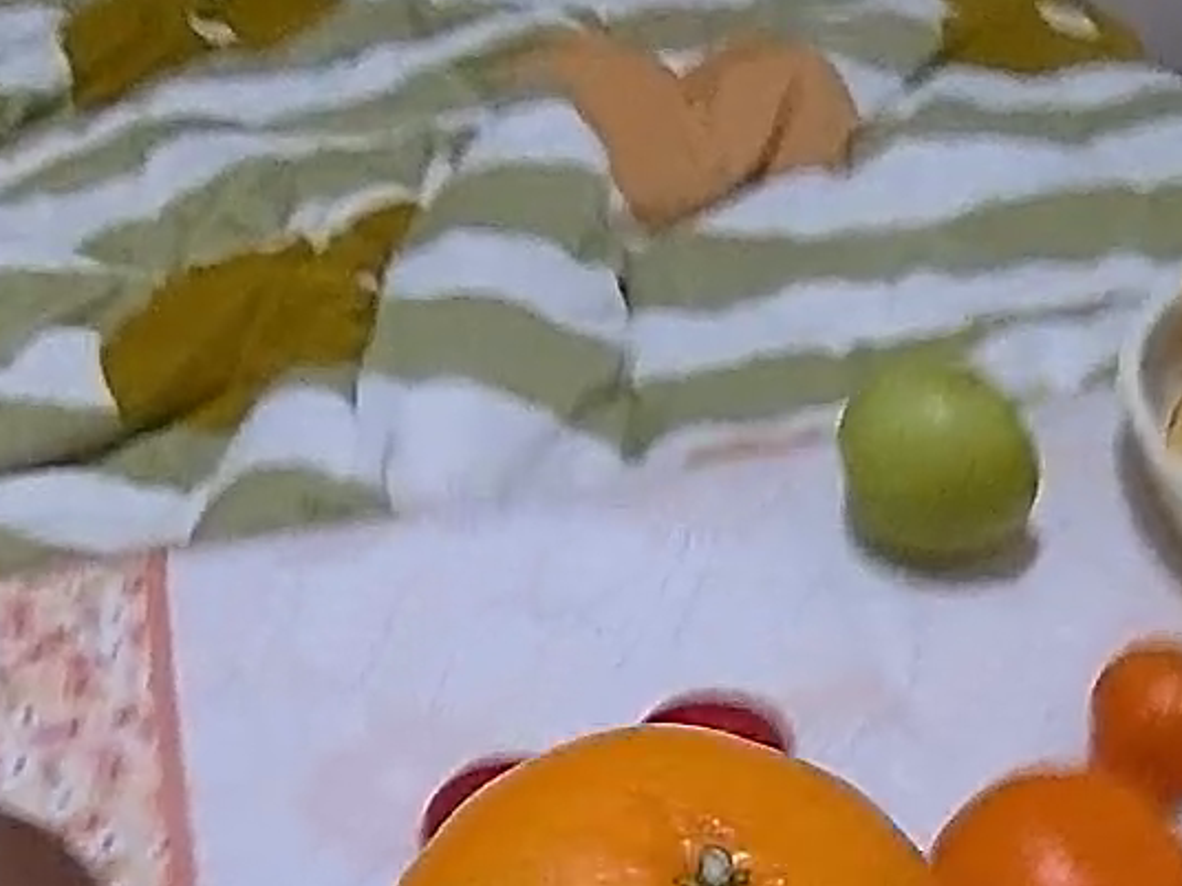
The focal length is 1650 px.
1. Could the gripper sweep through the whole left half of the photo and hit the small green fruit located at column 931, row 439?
no
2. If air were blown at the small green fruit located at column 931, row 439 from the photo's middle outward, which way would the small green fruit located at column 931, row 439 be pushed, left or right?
right
